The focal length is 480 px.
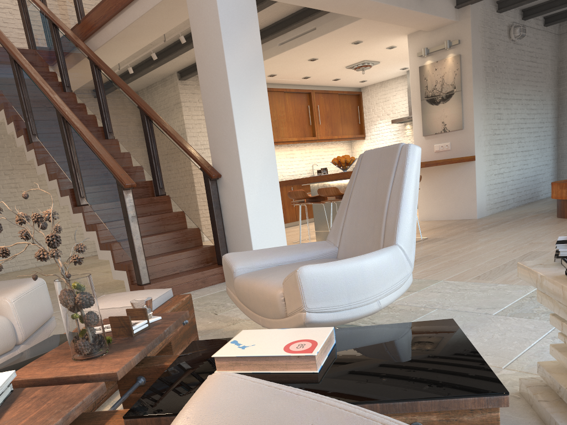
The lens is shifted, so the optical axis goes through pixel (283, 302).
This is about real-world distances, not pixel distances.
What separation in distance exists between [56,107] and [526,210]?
6.58 metres

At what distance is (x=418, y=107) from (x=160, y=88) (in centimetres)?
476

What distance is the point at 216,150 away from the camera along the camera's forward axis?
463 cm

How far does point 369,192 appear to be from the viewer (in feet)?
8.67

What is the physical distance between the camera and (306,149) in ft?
35.7

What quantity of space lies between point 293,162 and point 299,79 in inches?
69.4

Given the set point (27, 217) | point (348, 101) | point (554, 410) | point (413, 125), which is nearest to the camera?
point (554, 410)

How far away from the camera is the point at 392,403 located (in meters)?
1.15

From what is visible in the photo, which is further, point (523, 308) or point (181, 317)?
point (523, 308)

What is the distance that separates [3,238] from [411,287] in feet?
24.7

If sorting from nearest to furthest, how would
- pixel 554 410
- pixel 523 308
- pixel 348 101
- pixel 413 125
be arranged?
pixel 554 410 → pixel 523 308 → pixel 413 125 → pixel 348 101

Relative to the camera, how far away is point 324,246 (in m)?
2.87

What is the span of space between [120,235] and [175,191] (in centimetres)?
104

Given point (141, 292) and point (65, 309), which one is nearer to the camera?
point (65, 309)

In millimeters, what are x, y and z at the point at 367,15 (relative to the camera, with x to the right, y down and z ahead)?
(1042, -3538, 5954)

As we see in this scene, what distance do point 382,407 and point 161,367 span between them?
2.90 feet

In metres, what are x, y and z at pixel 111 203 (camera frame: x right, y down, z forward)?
(-1.57, -0.91, 4.42)

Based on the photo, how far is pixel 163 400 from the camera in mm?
1313

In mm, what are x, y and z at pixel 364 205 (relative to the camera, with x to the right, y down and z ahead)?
(446, -539, 2672)

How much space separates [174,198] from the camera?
5293mm

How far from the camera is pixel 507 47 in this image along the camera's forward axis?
7.39 meters

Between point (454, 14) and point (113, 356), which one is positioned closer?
point (113, 356)

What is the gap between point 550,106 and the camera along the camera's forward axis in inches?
344
